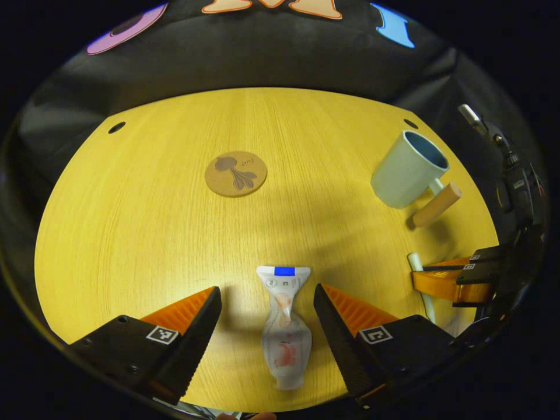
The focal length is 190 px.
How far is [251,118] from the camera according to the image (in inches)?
13.18

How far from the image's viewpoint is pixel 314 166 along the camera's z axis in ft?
0.890

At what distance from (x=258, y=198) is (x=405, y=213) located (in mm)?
220

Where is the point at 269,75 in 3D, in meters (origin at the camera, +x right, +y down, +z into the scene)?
(-0.021, -0.437, 0.402)

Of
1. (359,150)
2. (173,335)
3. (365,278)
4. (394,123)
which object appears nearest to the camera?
(173,335)

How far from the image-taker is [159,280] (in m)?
0.161

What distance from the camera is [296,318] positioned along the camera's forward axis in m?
0.143

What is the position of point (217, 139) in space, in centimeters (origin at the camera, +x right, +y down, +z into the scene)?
(-10.6, -14.0, 29.0)

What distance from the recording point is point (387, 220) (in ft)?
0.755

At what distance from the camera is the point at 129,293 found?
143 mm

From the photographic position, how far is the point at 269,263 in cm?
18.8

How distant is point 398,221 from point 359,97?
54.6 cm

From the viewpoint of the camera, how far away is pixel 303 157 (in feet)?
0.921

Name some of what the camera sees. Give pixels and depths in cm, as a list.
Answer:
- flat-lying toothpaste [285,326]: 13.3 cm
- coaster [235,174]: 24.5 cm

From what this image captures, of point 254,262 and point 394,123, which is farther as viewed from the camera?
point 394,123

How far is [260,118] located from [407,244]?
1.191 ft

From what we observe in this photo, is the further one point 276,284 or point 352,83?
point 352,83

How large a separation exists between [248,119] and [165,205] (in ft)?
0.811
